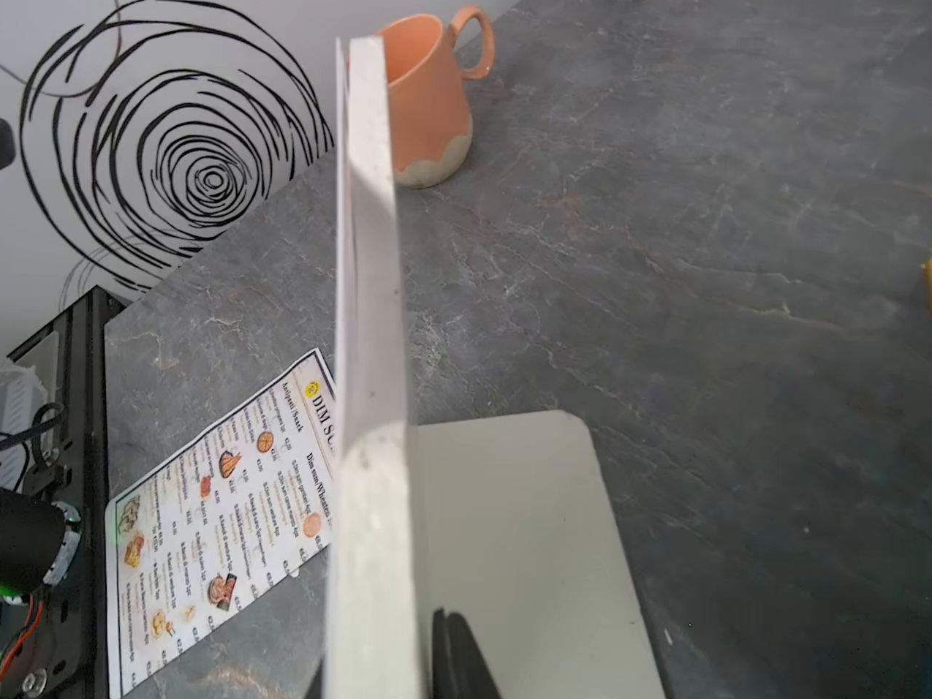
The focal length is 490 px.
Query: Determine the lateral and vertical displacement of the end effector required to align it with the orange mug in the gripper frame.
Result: I'd say 0.020 m to the right and 0.076 m up.
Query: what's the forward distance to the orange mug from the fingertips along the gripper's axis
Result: I'd say 0.350 m.
